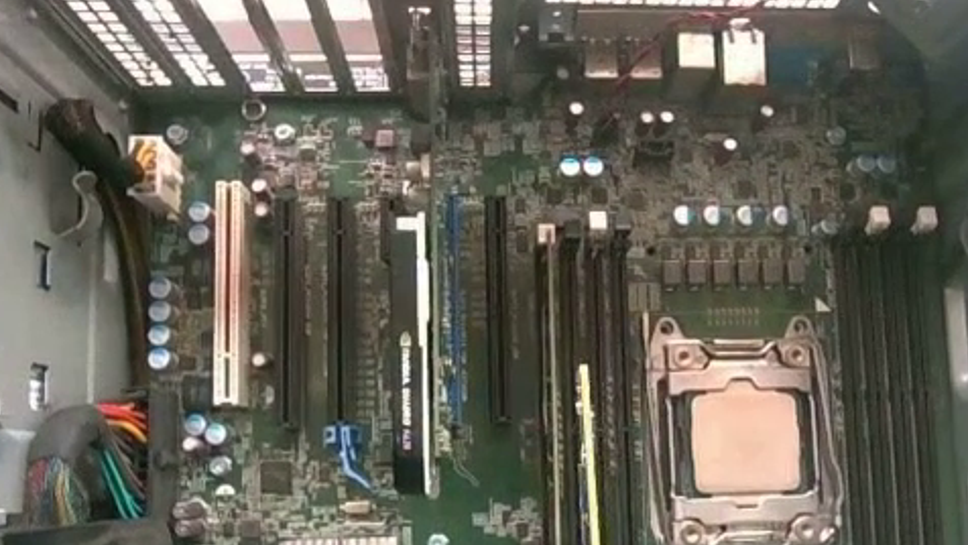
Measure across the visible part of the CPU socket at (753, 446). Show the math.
Physical span: about 7.6 cm
Endpoints: (647, 446), (832, 446)
Span in the image = 832 - 647 = 185 px
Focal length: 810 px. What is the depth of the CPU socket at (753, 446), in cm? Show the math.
Distance from the camera = focal length * physical span / span in the image = 810 * 7.6 / 185 = 33.3 cm
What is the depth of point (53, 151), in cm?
25.9
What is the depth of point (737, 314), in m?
0.33
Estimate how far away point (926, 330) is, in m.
0.34
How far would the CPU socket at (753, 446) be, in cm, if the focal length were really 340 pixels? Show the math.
Distance from the camera = focal length * physical span / span in the image = 340 * 7.6 / 185 = 14.0 cm
